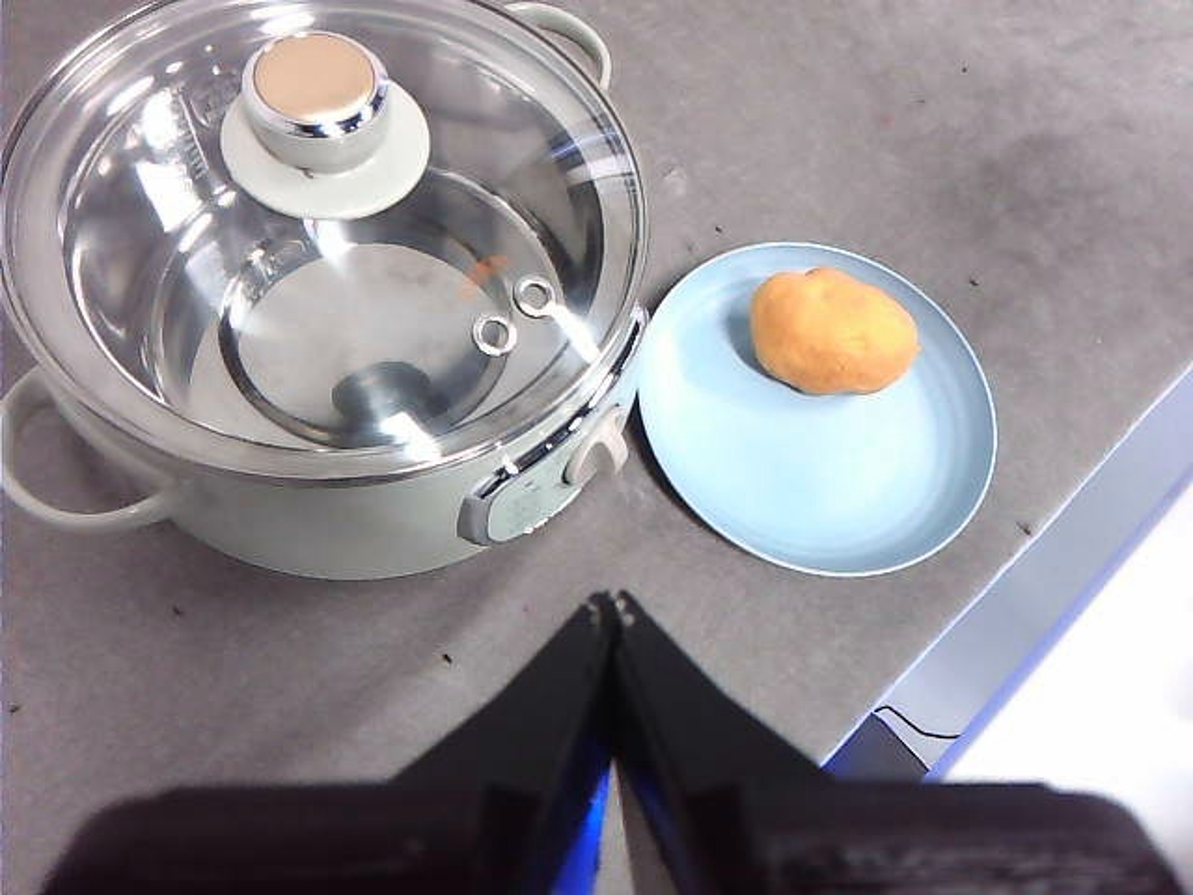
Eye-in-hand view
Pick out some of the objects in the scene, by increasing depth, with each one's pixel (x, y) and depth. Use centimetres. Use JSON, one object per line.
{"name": "electric pot", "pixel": [343, 288], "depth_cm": 40.6}
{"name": "orange bread roll", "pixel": [819, 330], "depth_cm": 43.5}
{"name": "blue plate", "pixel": [884, 481], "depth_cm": 46.0}

